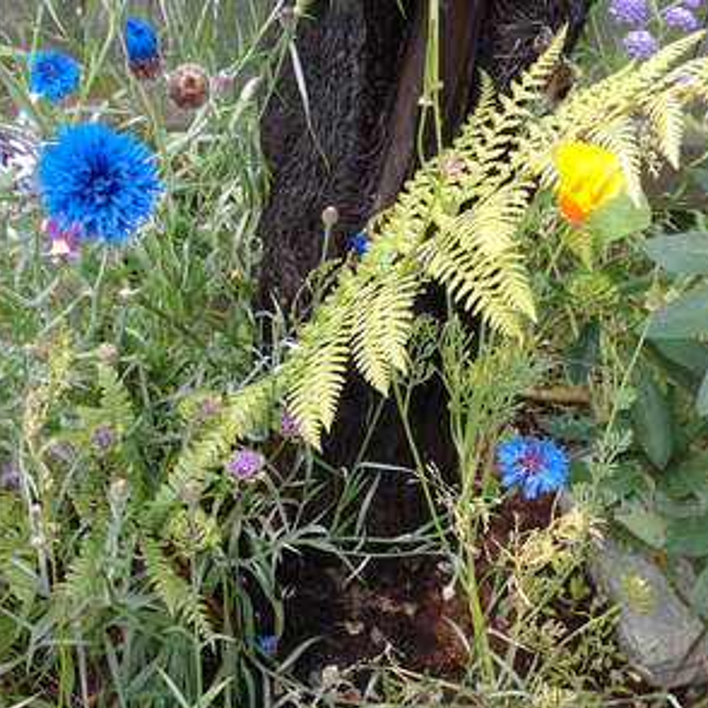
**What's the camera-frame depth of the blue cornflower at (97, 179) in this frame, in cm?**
49.8cm.

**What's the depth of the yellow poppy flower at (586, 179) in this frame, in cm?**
51.6cm.

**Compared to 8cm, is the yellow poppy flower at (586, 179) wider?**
No.

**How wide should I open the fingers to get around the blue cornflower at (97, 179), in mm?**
44mm.

